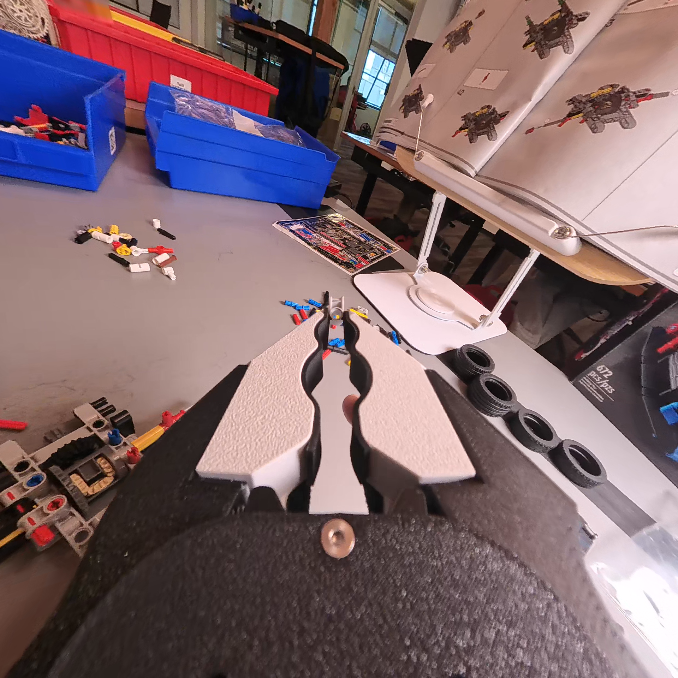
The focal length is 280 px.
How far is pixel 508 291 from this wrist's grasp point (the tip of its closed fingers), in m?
0.283

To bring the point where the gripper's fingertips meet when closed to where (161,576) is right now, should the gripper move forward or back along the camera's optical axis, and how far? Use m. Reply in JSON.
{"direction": "back", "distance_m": 0.108}

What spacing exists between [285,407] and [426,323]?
333 mm

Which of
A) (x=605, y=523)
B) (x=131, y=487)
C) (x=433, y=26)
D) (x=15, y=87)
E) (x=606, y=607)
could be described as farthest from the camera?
(x=433, y=26)

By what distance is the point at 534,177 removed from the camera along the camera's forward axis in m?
0.262

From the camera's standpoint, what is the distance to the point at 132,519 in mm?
55

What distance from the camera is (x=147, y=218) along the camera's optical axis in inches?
14.32

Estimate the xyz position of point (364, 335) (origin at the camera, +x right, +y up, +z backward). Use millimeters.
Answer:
(10, 1, -112)

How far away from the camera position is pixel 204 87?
64.0 centimetres

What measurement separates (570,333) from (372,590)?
279.4cm

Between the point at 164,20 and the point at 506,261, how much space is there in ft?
14.909

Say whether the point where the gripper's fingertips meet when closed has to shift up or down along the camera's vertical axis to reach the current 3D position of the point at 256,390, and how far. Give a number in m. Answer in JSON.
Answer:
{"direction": "down", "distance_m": 0.030}

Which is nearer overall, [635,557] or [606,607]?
[606,607]

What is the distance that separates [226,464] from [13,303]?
277 mm

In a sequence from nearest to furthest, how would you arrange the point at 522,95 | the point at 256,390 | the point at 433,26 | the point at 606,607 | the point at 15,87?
1. the point at 256,390
2. the point at 606,607
3. the point at 522,95
4. the point at 15,87
5. the point at 433,26

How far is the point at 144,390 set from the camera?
0.201 meters

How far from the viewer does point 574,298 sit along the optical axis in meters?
1.564

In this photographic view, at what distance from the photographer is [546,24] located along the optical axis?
27.6 centimetres

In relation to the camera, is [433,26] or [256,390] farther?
[433,26]

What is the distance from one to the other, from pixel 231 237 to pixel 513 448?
0.414 metres

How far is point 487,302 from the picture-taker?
5.730ft

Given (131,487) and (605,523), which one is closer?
(131,487)

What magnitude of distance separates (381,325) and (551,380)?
0.818 feet

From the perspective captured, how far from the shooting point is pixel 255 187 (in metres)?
0.500

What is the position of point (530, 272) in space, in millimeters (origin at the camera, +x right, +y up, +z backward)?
(1624, 562, -2416)

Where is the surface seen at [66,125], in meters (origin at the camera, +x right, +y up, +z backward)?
(-0.454, 0.356, -0.475)

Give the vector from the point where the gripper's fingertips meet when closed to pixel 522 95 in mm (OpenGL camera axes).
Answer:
(180, 225, -127)
